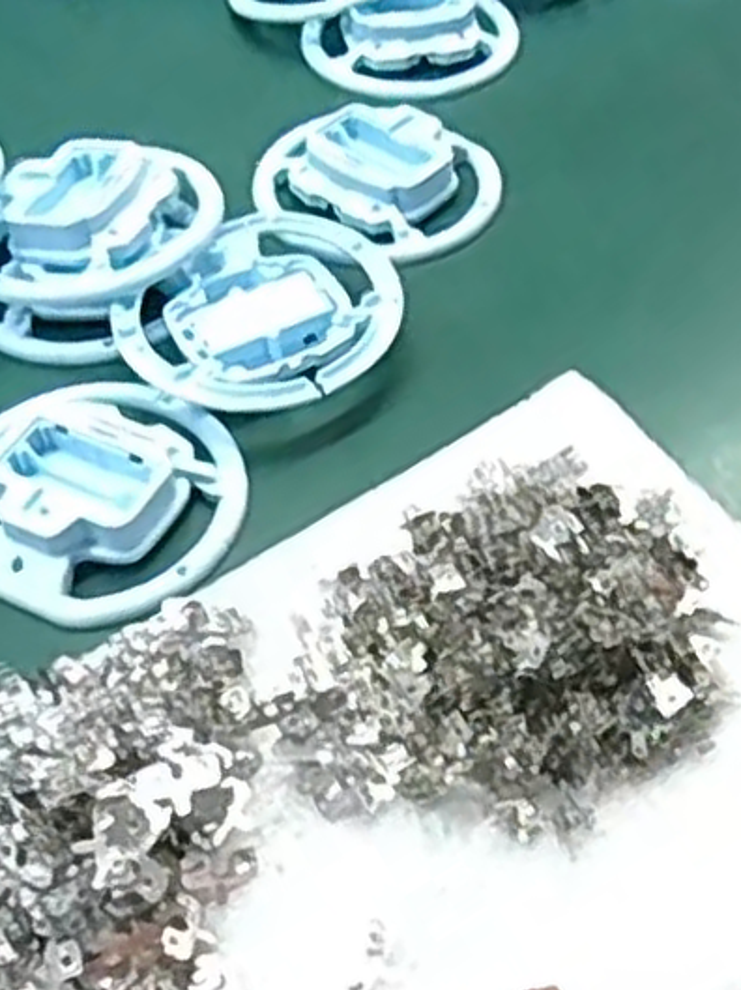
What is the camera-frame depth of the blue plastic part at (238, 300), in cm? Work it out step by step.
Opposite edges: (110, 313), (405, 313)
Real size across the line of sight ≈ 11.1 cm
Size in the image = 405 - 110 = 295 px
Focal length ≈ 1220 px
Depth = focal length · real size / size in the image = 1220 · 11.1 / 295 = 45.9 cm
